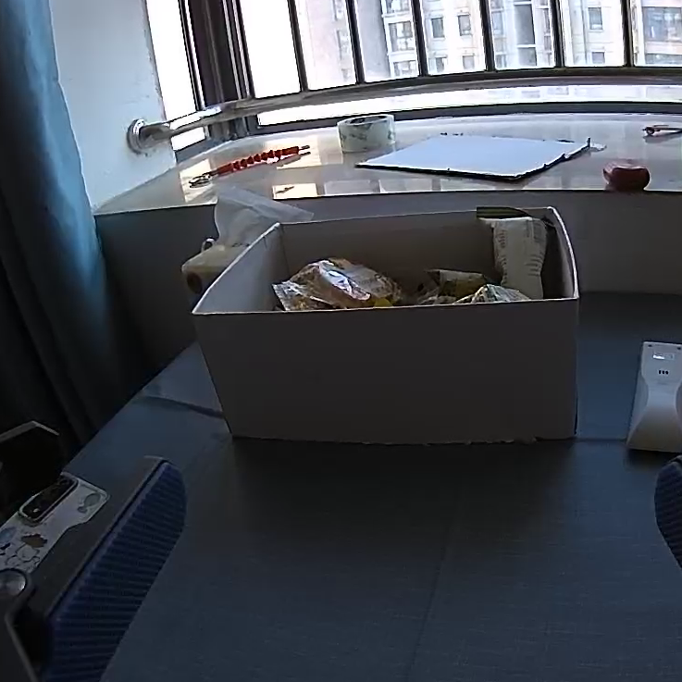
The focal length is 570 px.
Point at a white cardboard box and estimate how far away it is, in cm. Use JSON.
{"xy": [390, 375], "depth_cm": 40.6}
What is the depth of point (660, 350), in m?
0.48
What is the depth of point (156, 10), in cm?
96.0
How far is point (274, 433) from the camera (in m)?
0.45
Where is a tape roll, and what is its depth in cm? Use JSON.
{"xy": [365, 132], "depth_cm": 90.7}
